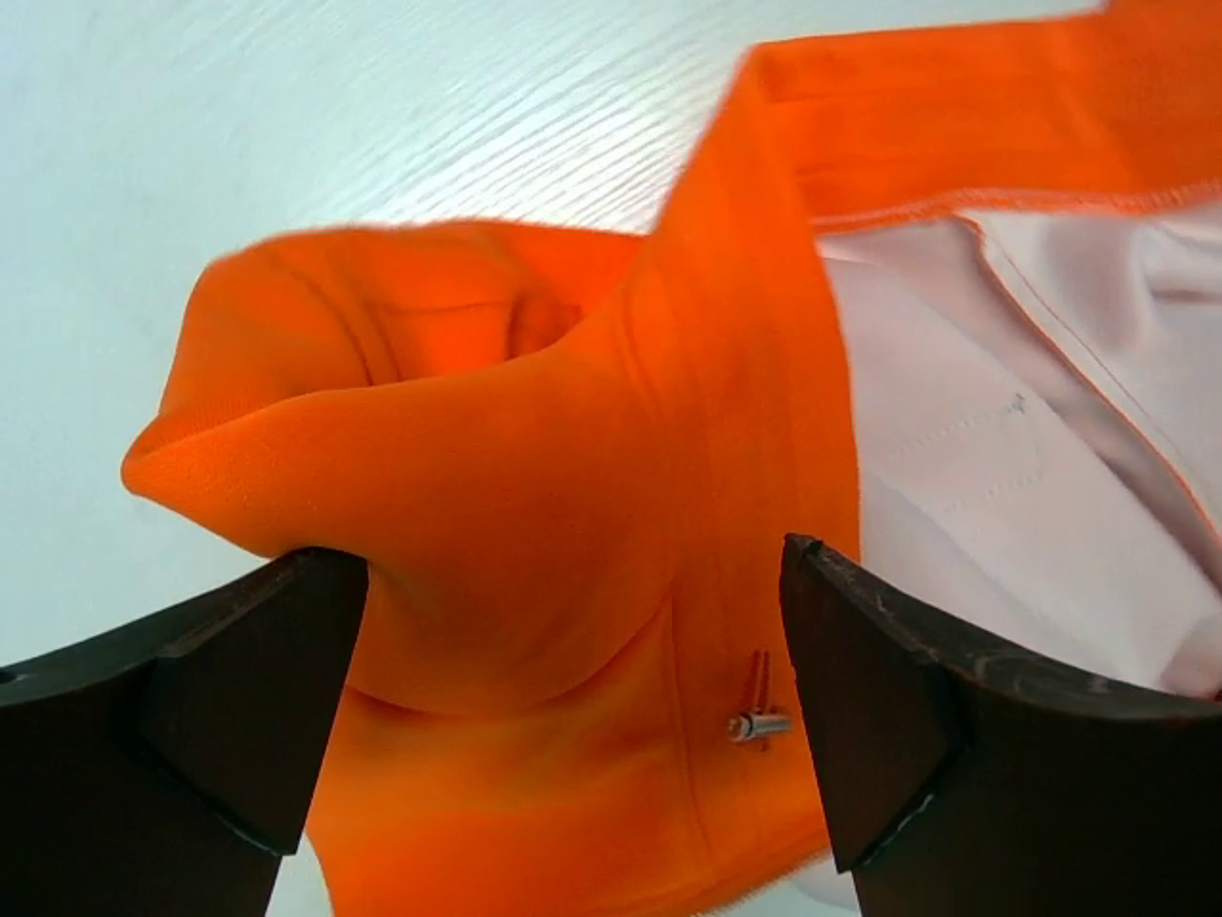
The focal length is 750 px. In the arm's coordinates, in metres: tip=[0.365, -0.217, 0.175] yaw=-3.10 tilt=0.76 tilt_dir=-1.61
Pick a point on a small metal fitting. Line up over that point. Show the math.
Small metal fitting: pixel (758, 725)
Where the gripper would land: (559, 459)
Error right in the picture ≈ 0.061 m
Error up in the picture ≈ -0.076 m
Picture right, in the arm's axes = (cos(yaw), sin(yaw)) = (cos(-3.10), sin(-3.10)) = (-0.999, -0.042)
Picture up, in the arm's axes = (-sin(yaw), cos(yaw)) = (0.042, -0.999)
Move = error right × picture right + error up × picture up = 0.061 × (-0.999, -0.042) + (-0.076) × (0.042, -0.999) = (-0.064, 0.073) m
Target = tip + move = (0.365, -0.217) + (-0.064, 0.073) = (0.301, -0.144) m
Distance to move = √((-0.064)² + 0.073²) = 0.097 m
Lined up already (within 0.02 m)? 0.097 ≥ 0.02, so no
